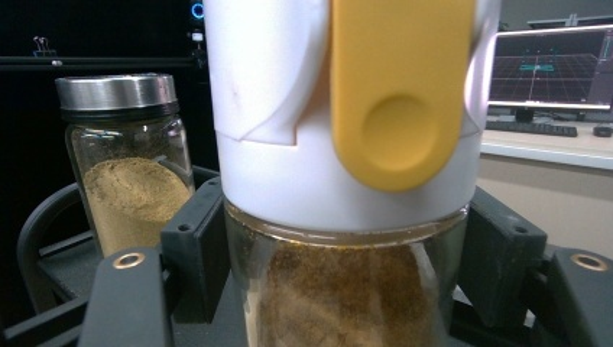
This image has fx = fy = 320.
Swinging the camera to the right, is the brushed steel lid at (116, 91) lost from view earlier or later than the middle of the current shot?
earlier

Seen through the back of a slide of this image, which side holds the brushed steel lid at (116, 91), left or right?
right

